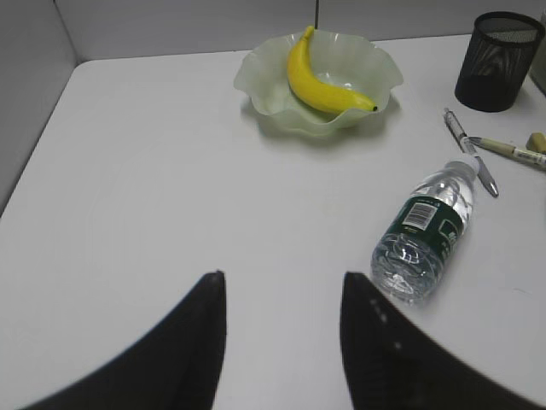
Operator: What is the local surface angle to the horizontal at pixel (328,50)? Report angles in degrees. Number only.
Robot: 61
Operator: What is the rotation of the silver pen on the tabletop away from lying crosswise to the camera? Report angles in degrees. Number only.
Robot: 83
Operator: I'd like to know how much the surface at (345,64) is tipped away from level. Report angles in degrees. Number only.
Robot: 61
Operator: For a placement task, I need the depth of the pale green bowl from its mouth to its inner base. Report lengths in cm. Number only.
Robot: 5.1
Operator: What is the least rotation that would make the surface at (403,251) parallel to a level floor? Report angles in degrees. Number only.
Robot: 32
